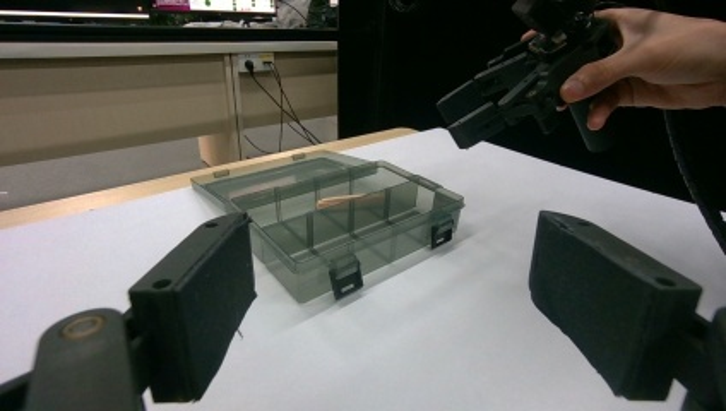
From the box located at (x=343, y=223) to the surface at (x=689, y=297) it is 0.320 meters.
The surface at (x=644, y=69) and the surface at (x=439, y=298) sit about 0.220 meters from each other.
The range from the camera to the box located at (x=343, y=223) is 0.374 meters.
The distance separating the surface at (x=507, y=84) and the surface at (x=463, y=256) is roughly 0.164 meters.
